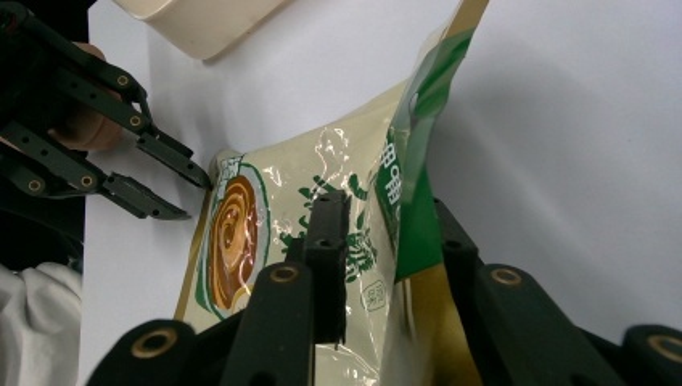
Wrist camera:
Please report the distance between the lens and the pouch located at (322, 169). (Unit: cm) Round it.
It's 16 cm away.
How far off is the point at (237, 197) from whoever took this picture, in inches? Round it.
6 in or so.
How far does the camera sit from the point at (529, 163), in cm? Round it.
That's 13 cm.
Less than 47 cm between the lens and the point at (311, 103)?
Yes
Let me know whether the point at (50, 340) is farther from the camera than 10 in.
Yes
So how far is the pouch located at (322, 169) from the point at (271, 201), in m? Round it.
Best guess: 0.03 m.
